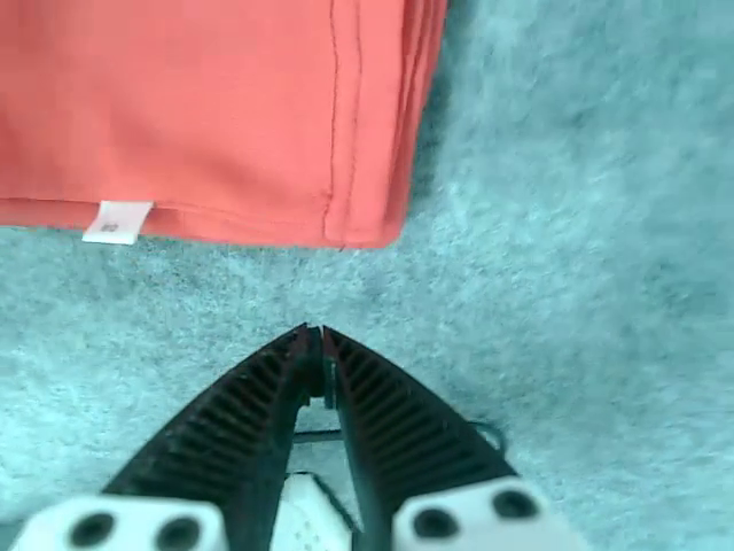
farther one between the spot at pixel [582, 370] and the red shirt @ [205, 114]:
The spot at pixel [582, 370]
depth at the spot at pixel [110, 463]:
25.5 cm
more remote of the spot at pixel [705, 230] and the spot at pixel [346, 490]:
The spot at pixel [346, 490]
the spot at pixel [412, 317] behind the spot at pixel [145, 206] (depth):
3.3 cm
the spot at pixel [549, 494] depth from viewpoint:
24.4 cm
